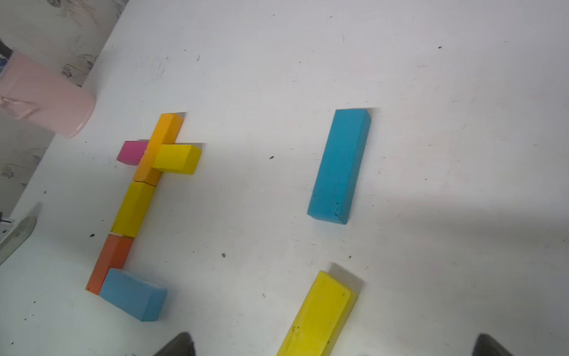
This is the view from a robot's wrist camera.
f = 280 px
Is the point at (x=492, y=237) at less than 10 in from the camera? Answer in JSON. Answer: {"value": true}
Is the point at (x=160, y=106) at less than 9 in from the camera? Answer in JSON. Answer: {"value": false}
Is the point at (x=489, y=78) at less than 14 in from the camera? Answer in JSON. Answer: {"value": true}
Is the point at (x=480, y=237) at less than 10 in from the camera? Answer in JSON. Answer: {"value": true}
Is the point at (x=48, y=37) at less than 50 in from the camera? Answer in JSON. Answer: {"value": true}
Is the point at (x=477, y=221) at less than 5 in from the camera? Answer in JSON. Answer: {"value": false}
